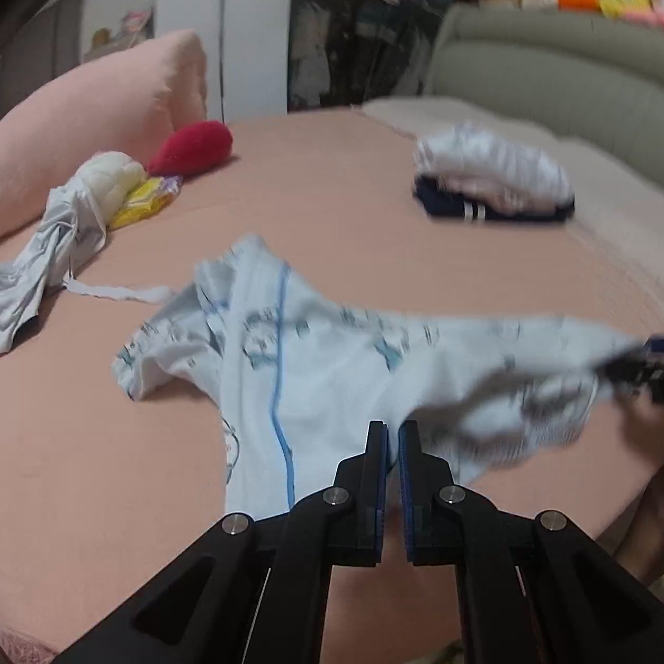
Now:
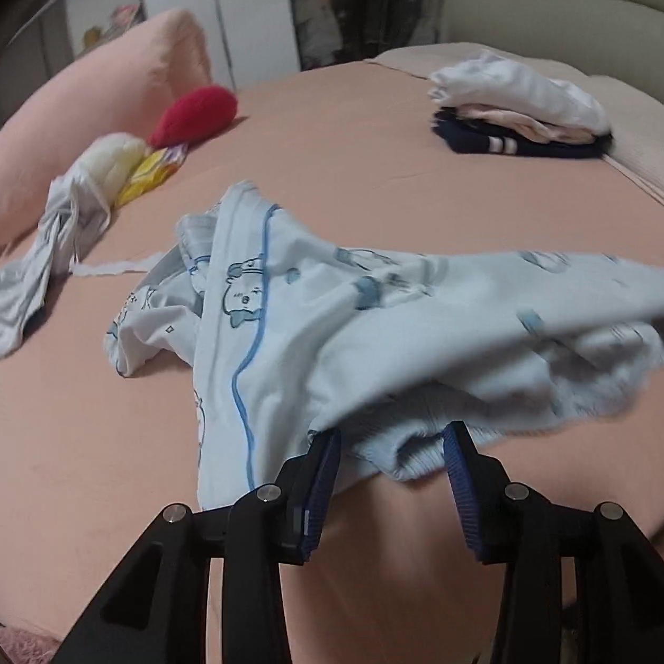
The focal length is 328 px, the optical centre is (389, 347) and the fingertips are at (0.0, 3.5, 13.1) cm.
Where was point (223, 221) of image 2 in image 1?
[243, 274]
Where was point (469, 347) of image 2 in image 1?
[455, 394]
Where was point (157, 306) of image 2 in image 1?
[180, 340]
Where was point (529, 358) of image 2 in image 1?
[503, 401]
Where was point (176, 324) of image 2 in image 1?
[196, 358]
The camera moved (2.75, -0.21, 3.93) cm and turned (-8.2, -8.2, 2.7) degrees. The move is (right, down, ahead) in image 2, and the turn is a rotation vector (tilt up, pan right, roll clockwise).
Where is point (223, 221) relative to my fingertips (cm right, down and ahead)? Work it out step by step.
Same point in image 1: (243, 274)
Lens distortion: too large to triangulate
Depth by eye ≈ 16.0 cm
Right of the camera ≈ -9.5 cm
Down from the camera ≈ -7.2 cm
Offset = (right, down, depth) − fingertips = (-9.5, -7.2, 16.0) − (0.0, 3.5, 13.1) = (-9.5, -10.7, 2.9) cm
Between the fingers? no
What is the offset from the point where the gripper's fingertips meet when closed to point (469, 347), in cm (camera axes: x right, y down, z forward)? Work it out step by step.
Same point in image 1: (455, 394)
Lens distortion: small
Corrected for the turn = (455, 394) rotated by (8.2, 8.2, -2.7) degrees = (506, 343)
Parallax in x = 506 − 469 = 37 px
Pixels from centre = 506 − 389 = 117 px
Depth = (focal length × move right − pixels from centre × move ahead) / parallax = (328 × 2.75 − 117 × 3.93) / 37 = (902 − 459.81) / 37 = 442.19 / 37 = 12.0 cm
Right of the camera = (x − centre x) × depth / focal length = (469 − 389) × 12.0 / 328 = 2.9 cm
Down from the camera = (y − centre y) × depth / focal length = (347 − 347) × 12.0 / 328 = 0.0 cm
Offset = (right, down, depth) − fingertips = (2.9, 0.0, 12.0) − (0.0, 3.5, 13.1) = (2.9, -3.5, -1.1) cm
Between the fingers? no
